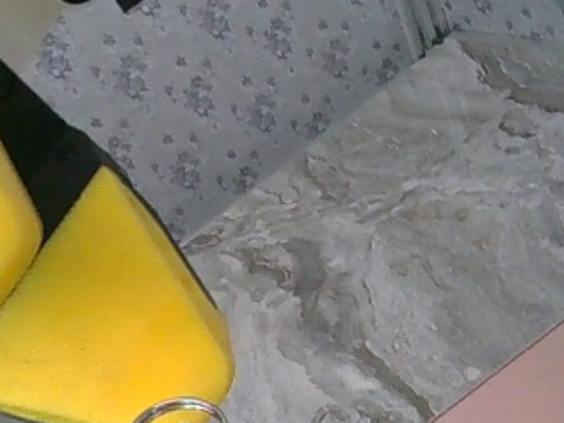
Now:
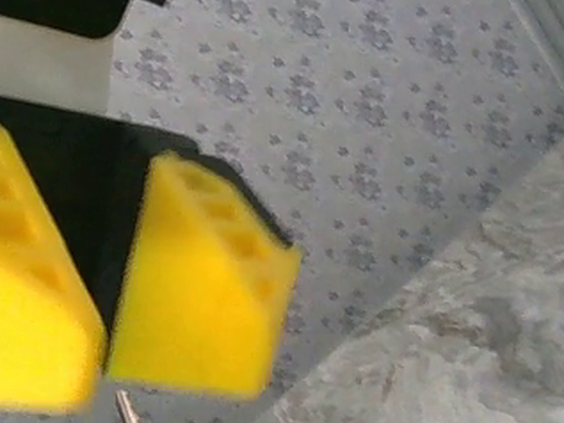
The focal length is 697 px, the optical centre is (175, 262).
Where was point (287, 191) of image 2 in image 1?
[117, 97]
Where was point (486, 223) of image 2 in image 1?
[311, 157]
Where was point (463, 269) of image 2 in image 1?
[282, 203]
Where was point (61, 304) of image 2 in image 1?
moved
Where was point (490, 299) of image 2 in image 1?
[302, 240]
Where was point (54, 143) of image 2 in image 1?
moved
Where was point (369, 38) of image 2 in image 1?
out of view
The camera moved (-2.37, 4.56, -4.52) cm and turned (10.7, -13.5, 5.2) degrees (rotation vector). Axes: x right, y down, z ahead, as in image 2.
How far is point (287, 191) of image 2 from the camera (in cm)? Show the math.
In image 1: (117, 97)
Lens distortion: small
Corrected for the turn = (117, 97) rotated by (-10.7, 13.5, -5.2) degrees = (273, 228)
Parallax in y = 228 - 191 = 37 px
Pixels from centre = 228 - 262 = -34 px
Depth = (focal length · move down - pixels from centre · move ahead) / parallax = (697 · 4.56 - (-34) · (-4.52)) / 37 = (3178.32 - 153.68) / 37 = 3024.64 / 37 = 81.7 cm
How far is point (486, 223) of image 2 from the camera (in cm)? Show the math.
In image 1: (311, 157)
Lens distortion: small
Corrected for the turn = (311, 157) rotated by (-10.7, 13.5, -5.2) degrees = (485, 265)
Parallax in y = 265 - 223 = 42 px
Pixels from centre = 265 - 262 = 3 px
Depth = (focal length · move down - pixels from centre · move ahead) / parallax = (697 · 4.56 - 3 · (-4.52)) / 42 = (3178.32 - (-13.56)) / 42 = 3191.88 / 42 = 76.0 cm
